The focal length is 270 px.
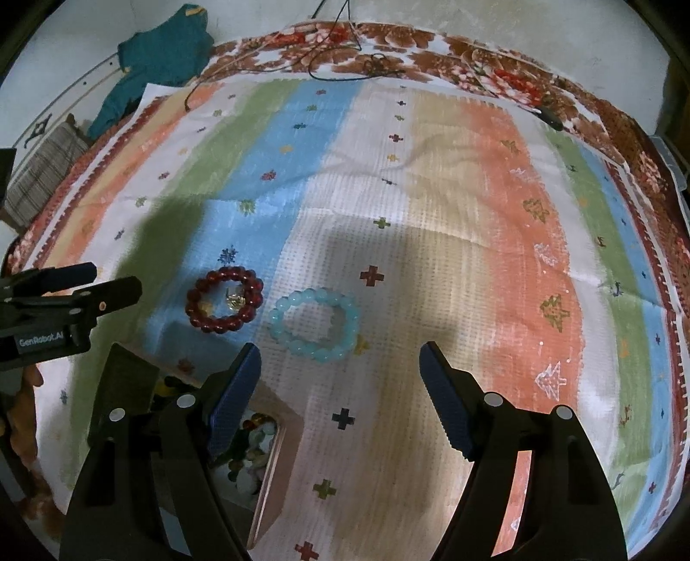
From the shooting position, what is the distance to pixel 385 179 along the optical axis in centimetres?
27.4

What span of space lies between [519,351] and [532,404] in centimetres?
5.0

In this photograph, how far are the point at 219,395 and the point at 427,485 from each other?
0.17 metres

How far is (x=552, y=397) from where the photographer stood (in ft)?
0.55

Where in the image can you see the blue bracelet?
[314,330]

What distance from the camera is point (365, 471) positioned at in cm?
15.2

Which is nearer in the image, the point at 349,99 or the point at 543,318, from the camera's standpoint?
the point at 543,318

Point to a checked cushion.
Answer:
(43, 168)

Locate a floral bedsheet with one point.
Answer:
[495, 73]

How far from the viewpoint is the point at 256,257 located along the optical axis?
0.781 ft

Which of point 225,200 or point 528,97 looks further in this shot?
point 528,97

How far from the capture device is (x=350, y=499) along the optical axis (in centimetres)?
14.1

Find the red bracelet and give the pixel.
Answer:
[224, 299]

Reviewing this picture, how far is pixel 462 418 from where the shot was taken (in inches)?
2.84

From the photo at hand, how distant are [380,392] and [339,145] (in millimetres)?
292

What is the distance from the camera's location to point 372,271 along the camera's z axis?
0.23m

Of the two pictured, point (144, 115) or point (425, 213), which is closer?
point (425, 213)

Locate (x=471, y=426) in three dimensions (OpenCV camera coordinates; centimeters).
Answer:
(4.0, 4.5, 6.7)

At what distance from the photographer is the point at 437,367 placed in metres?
0.10

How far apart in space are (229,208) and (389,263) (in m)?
0.18

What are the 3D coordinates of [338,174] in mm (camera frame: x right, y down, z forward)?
(-6, -121, 281)
